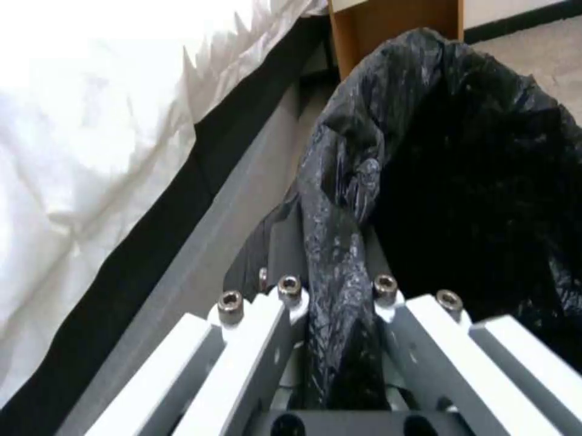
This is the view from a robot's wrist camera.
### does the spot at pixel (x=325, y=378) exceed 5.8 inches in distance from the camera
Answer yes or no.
no

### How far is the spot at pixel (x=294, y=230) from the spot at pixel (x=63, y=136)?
It comes to 13 inches.

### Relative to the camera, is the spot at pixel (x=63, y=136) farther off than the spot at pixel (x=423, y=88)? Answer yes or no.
yes

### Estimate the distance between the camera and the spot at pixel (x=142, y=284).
About 17 inches.

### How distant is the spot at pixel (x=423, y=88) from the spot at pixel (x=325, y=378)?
Roughly 5 inches in a straight line.

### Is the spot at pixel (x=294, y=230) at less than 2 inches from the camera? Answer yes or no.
no

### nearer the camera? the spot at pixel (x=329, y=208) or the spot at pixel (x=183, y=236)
The spot at pixel (x=329, y=208) is the nearer one.

